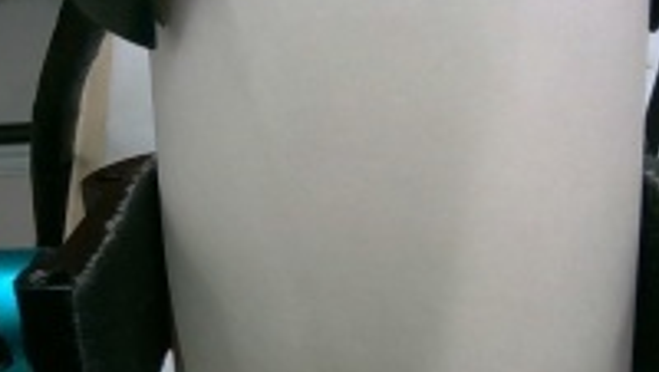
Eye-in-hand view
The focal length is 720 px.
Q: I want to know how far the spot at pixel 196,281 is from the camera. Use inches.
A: 3.4
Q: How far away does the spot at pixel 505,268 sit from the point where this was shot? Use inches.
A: 3.0
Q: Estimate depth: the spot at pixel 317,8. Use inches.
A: 2.8
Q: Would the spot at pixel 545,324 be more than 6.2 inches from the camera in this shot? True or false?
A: false
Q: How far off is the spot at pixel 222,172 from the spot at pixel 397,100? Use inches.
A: 0.8
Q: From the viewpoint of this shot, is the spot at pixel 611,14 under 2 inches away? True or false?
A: false
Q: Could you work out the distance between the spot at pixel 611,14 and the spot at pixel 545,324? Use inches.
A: 1.3
